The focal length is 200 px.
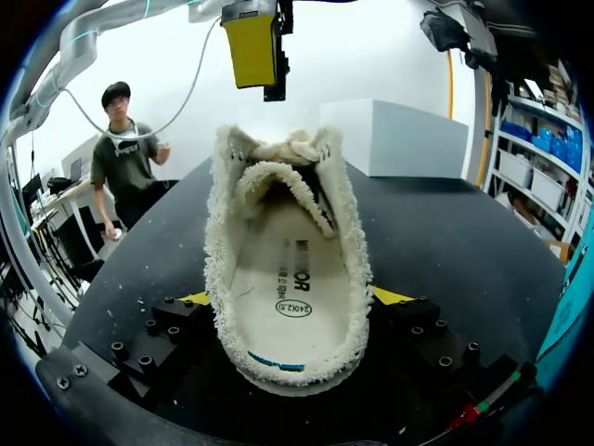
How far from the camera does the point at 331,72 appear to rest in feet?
3.661

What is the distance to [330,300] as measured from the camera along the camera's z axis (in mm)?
89

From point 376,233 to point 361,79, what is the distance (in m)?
1.488

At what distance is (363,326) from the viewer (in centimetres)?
6.8

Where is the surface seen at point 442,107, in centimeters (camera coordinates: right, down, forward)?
(132.6, -103.9, 121.5)

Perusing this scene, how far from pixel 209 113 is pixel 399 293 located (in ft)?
5.114

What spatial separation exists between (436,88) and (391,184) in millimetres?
1769

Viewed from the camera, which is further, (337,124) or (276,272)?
(337,124)

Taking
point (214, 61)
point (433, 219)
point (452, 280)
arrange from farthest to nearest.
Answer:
point (214, 61)
point (433, 219)
point (452, 280)

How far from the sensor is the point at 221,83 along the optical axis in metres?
1.092

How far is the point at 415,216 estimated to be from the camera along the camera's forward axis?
0.212 m

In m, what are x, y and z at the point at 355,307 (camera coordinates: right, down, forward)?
(0.023, 0.035, 0.072)

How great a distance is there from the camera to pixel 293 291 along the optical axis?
0.315 ft

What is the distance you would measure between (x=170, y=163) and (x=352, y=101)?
61.80 inches

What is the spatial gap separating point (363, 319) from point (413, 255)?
114 mm

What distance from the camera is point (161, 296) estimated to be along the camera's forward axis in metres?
0.116

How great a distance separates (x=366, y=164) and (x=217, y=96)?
1.344 metres

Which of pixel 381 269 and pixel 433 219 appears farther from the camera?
pixel 433 219

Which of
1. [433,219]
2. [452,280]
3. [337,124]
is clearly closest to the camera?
[452,280]

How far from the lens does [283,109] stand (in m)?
1.259

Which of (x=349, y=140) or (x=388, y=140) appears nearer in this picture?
(x=388, y=140)

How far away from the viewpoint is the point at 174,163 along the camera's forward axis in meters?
1.351

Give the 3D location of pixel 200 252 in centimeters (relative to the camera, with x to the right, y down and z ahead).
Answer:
(-9.1, 3.0, 16.5)
